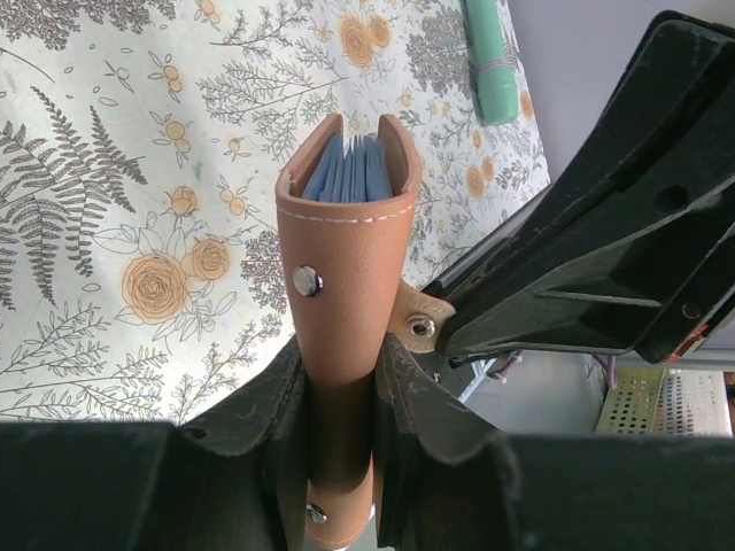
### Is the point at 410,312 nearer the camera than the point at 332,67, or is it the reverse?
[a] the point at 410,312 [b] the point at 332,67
a

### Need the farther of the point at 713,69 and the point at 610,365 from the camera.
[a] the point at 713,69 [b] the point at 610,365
b

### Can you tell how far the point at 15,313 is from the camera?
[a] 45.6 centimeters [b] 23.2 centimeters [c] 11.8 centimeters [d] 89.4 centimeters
b

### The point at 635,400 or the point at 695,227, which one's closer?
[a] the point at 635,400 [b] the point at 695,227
b

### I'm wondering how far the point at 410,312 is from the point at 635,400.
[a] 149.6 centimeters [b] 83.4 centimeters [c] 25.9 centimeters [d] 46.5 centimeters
b

